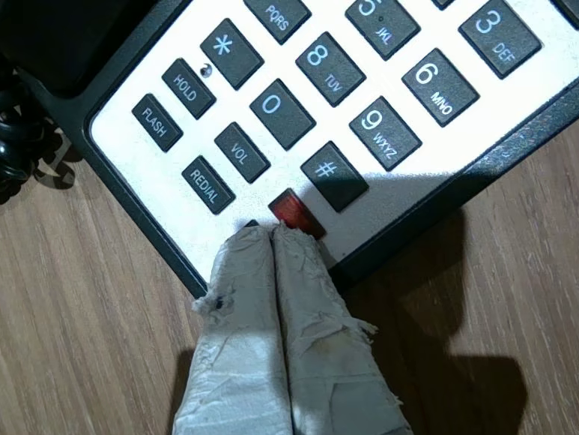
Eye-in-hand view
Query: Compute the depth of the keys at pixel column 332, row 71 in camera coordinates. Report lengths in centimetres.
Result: Around 11.3 centimetres
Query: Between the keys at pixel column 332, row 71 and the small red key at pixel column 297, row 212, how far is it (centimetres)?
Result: Around 3.4 centimetres
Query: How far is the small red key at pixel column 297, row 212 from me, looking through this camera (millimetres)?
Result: Around 123 millimetres
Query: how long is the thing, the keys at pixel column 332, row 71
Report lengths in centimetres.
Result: Around 1.5 centimetres
